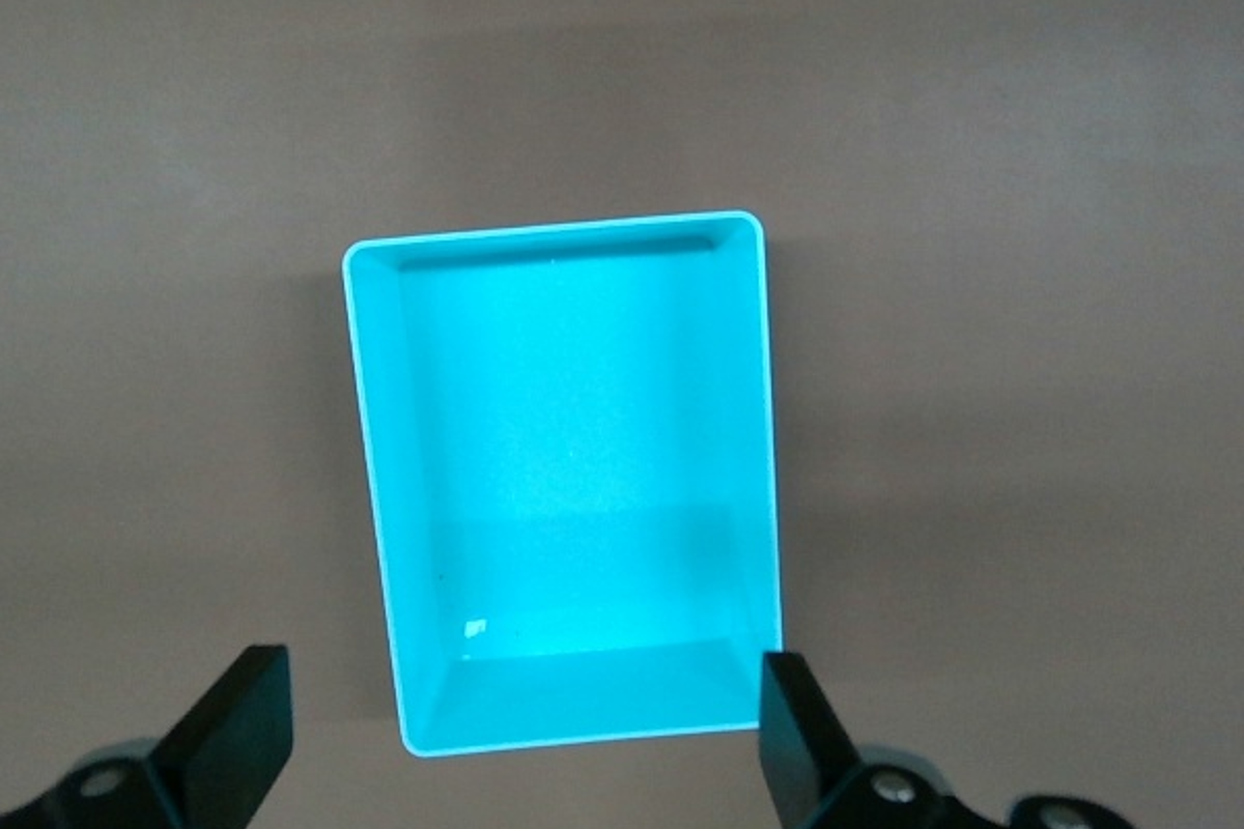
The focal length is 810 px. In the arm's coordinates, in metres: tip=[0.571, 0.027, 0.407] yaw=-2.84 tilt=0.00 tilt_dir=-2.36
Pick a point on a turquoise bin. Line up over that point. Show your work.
Turquoise bin: pixel (564, 378)
Spot straight below the gripper: (562, 395)
Gap right in the image: about 0.002 m
Gap up in the image: about 0.012 m
Image right, in the arm's axes = (cos(yaw), sin(yaw)) = (cos(-2.84), sin(-2.84)) = (-0.955, -0.297)
Image up, in the arm's axes = (-sin(yaw), cos(yaw)) = (0.297, -0.955)
Move = gap right * image right + gap up * image up = 0.002 * (-0.955, -0.297) + 0.012 * (0.297, -0.955) = (0.002, -0.012) m
New position = tip + move = (0.571, 0.027) + (0.002, -0.012) = (0.573, 0.015) m
Length of the move = sqrt(0.002^2 + (-0.012)^2) = 0.012 m
Already lined up (within 0.02 m)? 0.012 < 0.02, so yes
